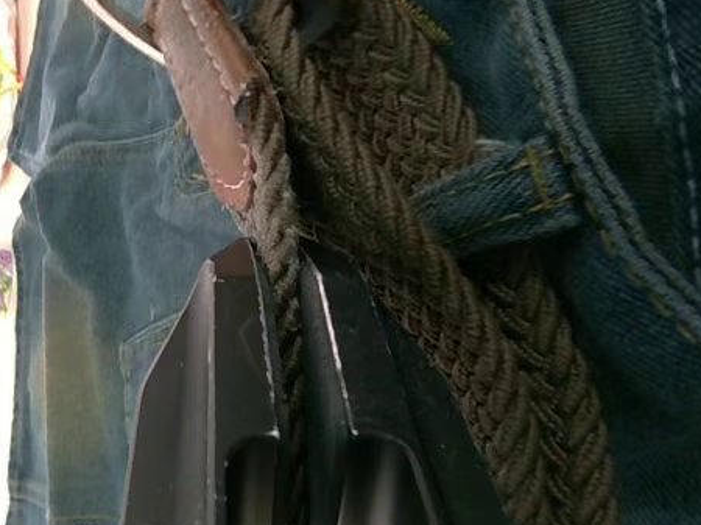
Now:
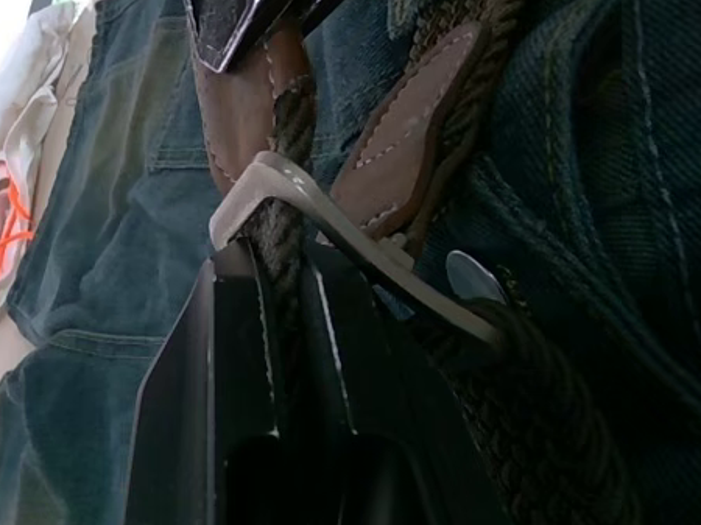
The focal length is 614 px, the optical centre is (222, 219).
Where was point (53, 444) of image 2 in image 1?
[74, 245]
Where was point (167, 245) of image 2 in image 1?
hidden
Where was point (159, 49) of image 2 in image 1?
out of view
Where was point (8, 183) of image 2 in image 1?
out of view
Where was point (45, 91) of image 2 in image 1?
out of view
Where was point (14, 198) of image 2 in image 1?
out of view
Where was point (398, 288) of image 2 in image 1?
on the gripper
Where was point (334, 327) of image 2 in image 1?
on the gripper
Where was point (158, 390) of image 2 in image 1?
on the gripper
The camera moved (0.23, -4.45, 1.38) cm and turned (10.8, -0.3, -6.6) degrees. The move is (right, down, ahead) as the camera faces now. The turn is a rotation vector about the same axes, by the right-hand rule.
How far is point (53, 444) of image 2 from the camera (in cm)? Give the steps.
Match in image 1: (74, 245)
Lens distortion: small
Corrected for the turn = (74, 245) rotated by (-10.8, 0.3, 6.6) degrees = (65, 345)
Shift in y = 345 - 444 = -99 px
Pixels from centre = 345 - 219 = 126 px
Depth = (focal length × move down - pixels from centre × move ahead) / shift = (614 × (-4.45) - 126 × 1.38) / (-99) = (-2732.3 - 173.88) / (-99) = -2906.18 / (-99) = 29.4 cm
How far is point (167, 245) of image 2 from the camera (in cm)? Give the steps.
Match in image 1: hidden, so can't triangulate
Depth by eye ≈ 26.3 cm
